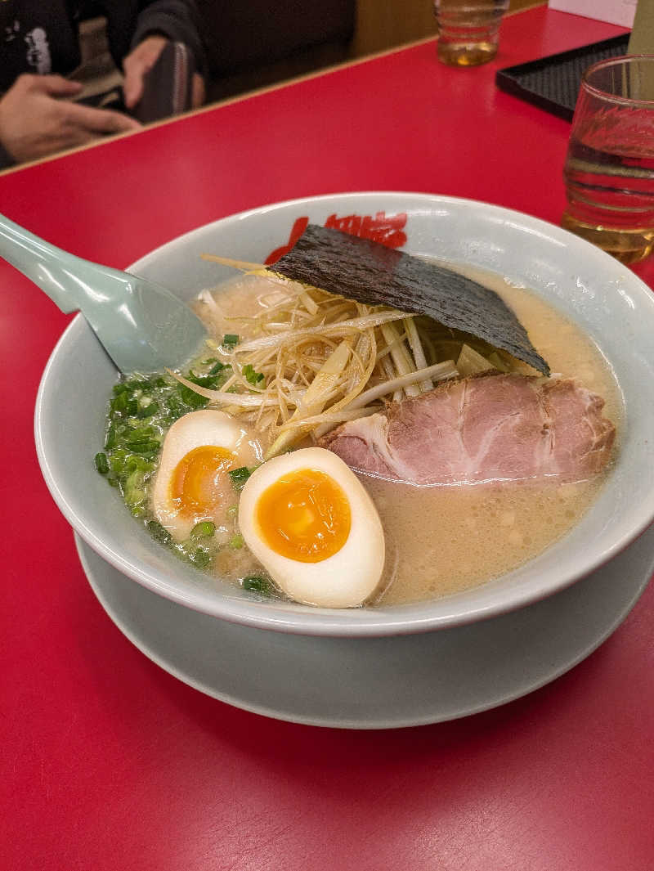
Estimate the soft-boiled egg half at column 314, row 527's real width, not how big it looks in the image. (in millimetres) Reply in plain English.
Something like 39 millimeters.
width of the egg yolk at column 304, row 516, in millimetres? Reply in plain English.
The egg yolk at column 304, row 516: about 31 millimeters.
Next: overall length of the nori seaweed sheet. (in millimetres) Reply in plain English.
It's about 103 millimeters long.
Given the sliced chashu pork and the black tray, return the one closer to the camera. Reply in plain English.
the sliced chashu pork
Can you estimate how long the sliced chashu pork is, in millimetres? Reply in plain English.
I'd guess 101 millimeters.
